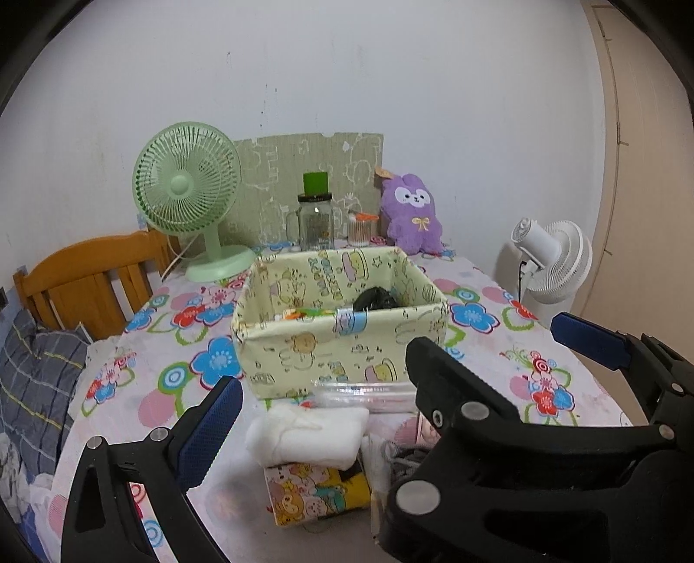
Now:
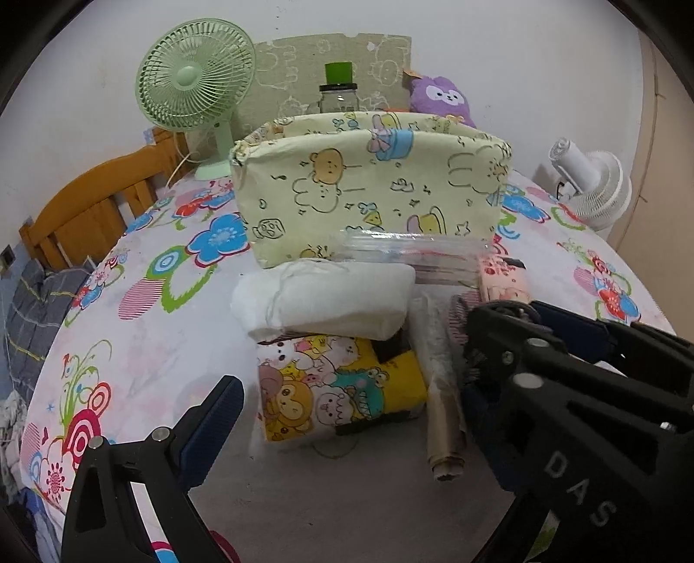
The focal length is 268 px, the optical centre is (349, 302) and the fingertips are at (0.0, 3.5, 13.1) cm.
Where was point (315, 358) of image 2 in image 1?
[303, 477]
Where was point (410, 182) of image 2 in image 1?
[366, 346]
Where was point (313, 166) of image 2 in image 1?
[293, 342]
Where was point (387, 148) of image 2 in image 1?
[347, 328]
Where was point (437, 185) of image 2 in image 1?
[387, 344]
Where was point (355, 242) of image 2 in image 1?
[326, 394]
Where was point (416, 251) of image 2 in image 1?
[369, 400]
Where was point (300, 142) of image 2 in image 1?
[284, 327]
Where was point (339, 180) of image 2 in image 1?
[313, 350]
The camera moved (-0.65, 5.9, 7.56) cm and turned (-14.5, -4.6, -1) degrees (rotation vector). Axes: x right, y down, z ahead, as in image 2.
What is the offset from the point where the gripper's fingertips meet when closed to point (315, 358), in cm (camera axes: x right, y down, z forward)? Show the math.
Same point in image 1: (303, 477)
Lens distortion: too large to triangulate
Depth ≈ 12.2 cm
Right of the camera = (x − centre x) × depth ÷ focal length = (315 − 349) × 12.2 ÷ 268 = -1.5 cm
Down from the camera = (y − centre y) × depth ÷ focal length = (358 − 302) × 12.2 ÷ 268 = 2.5 cm
From the fingertips = (right, down, depth) − fingertips = (-1.5, 2.5, 12.2) − (0.0, 3.5, 13.1) = (-1.5, -1.0, -0.9) cm
Is that point where the fingertips would close? maybe
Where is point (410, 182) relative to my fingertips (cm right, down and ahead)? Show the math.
Same point in image 1: (366, 346)
Lens distortion: too large to triangulate
Depth ≈ 16.1 cm
Right of the camera ≈ 4.0 cm
Down from the camera ≈ -7.9 cm
From the fingertips = (right, down, depth) − fingertips = (4.0, -7.9, 16.1) − (0.0, 3.5, 13.1) = (4.0, -11.4, 3.0) cm
Is that point where the fingertips would close? no
